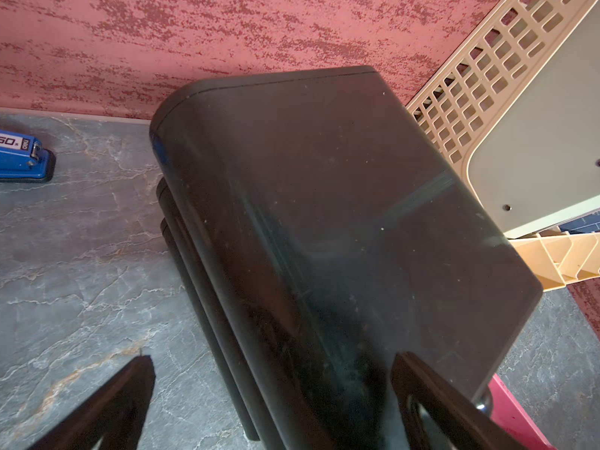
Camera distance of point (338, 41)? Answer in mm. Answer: 326 mm
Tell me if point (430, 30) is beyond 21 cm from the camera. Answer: Yes
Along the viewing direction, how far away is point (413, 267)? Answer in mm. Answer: 140 mm
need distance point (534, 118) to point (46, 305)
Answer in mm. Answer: 546 mm
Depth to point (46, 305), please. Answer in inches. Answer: 7.9 in
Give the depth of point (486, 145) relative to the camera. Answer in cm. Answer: 37.3 cm
